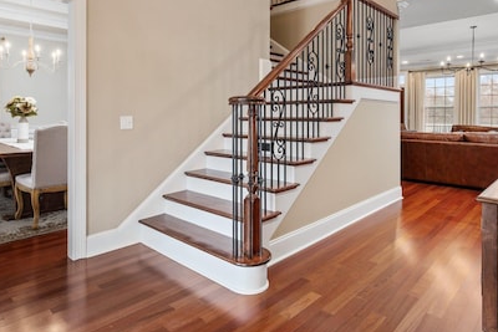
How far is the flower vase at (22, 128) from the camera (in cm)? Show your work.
Edge pixels: (23, 117), (22, 142)
Physical size ≈ 35.6 cm
Apparent size = √((23 - 22)² + (142 - 117)²) = 25 px
Focal length ≈ 350 px
Distance = focal length · physical size / apparent size = 350 · 35.6 / 25 = 498.4 cm
